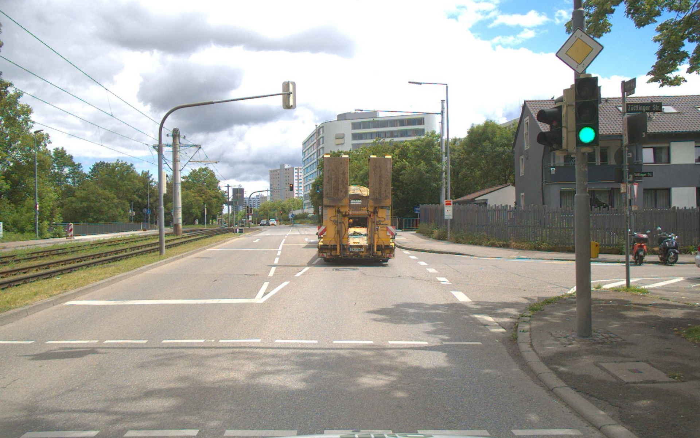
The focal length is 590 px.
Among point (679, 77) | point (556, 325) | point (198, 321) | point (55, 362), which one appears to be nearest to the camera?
point (55, 362)

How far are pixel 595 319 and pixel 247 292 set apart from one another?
21.8ft

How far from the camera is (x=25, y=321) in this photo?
8.70 meters

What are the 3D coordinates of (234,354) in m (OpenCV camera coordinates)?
(-1.38, 1.50, 6.67)

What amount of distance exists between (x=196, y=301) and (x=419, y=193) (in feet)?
149

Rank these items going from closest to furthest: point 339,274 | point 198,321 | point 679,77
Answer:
point 198,321 < point 679,77 < point 339,274

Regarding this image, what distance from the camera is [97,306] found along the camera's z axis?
33.4ft

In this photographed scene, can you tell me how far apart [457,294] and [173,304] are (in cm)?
559

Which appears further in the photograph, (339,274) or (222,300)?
(339,274)

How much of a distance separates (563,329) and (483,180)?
55465 mm

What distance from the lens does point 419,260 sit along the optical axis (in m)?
22.1

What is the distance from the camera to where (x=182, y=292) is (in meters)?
11.9

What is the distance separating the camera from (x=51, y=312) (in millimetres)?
9488

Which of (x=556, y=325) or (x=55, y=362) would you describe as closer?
(x=55, y=362)

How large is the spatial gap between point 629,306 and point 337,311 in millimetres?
4828

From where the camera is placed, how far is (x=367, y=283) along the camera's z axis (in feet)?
45.5

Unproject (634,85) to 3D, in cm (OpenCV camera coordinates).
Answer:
(573, -254, 1209)

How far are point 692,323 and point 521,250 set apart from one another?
19.2 metres

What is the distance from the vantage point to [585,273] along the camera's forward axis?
1753 cm

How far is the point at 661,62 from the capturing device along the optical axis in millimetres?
10705

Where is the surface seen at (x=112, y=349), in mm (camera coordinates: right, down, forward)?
(-2837, 1481, 6862)

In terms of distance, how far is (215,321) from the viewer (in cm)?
872

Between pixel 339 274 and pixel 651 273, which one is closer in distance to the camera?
pixel 339 274
